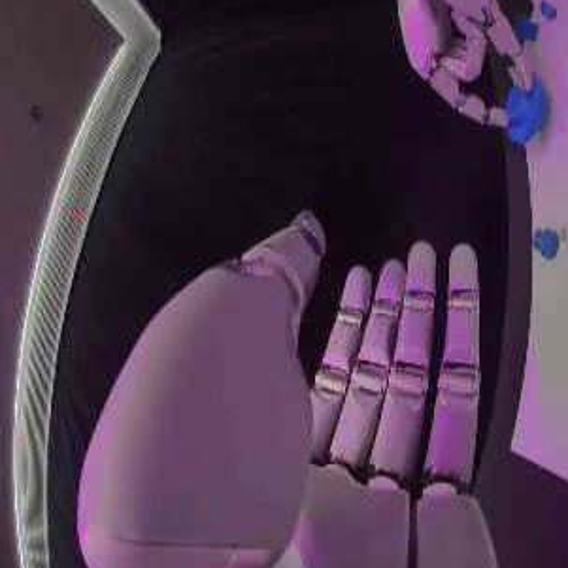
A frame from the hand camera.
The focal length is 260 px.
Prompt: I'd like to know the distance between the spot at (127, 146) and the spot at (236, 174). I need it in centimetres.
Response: 84.1cm

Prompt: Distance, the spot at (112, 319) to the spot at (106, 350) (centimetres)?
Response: 9.4cm

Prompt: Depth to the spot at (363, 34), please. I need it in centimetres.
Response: 82.0cm

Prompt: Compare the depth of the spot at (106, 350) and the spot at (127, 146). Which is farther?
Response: the spot at (127, 146)

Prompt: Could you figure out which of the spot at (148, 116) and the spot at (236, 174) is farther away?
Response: the spot at (148, 116)

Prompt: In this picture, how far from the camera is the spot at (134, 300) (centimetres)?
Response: 81.0cm

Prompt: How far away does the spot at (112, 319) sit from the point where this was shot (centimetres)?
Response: 83.1cm

